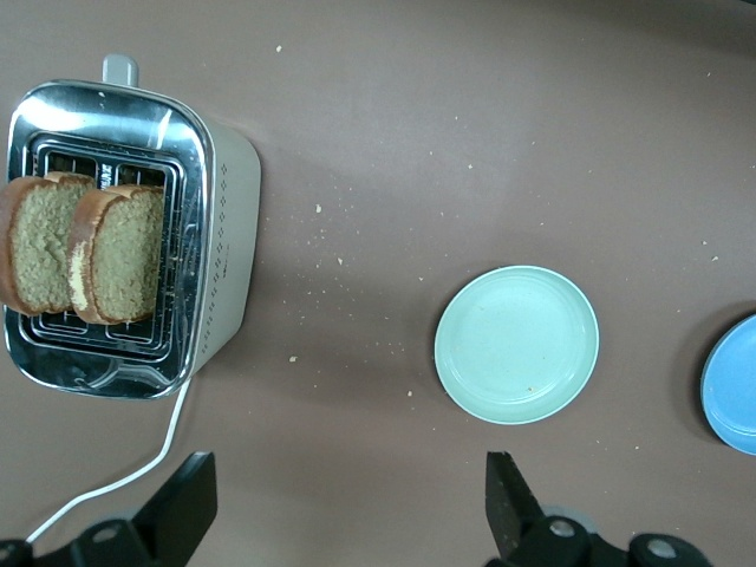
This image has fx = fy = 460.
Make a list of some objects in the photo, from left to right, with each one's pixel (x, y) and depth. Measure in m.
- bread slice: [36, 213], 0.319 m
- silver toaster: [112, 130], 0.337 m
- bread slice: [115, 240], 0.327 m
- mint green plate: [517, 344], 0.565 m
- blue plate: [729, 376], 0.578 m

